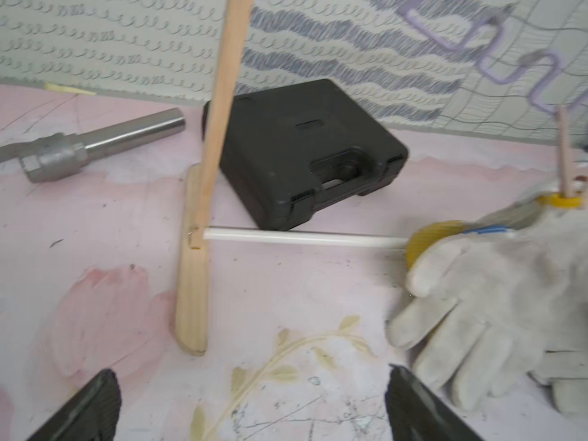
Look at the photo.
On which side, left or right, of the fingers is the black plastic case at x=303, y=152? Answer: Right
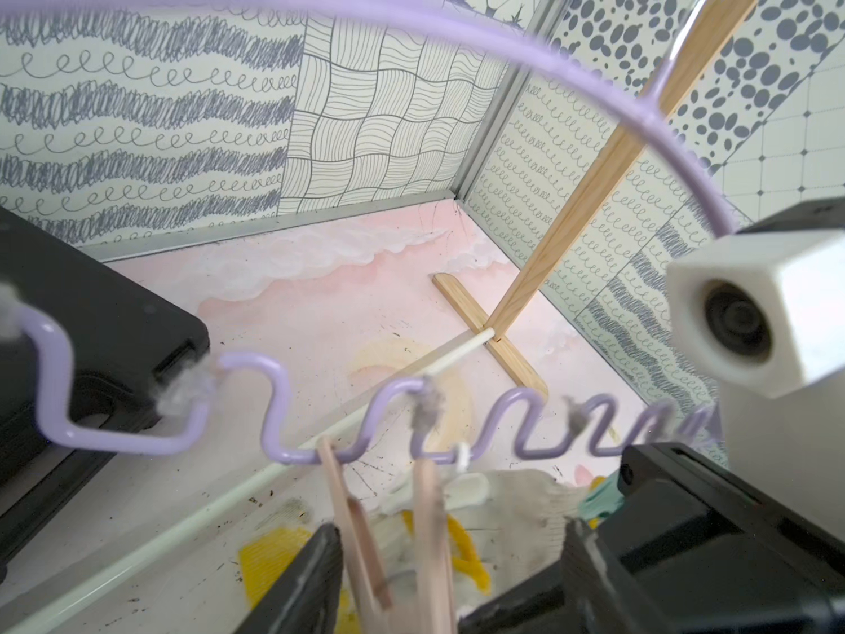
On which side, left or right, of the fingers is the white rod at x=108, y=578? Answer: Left
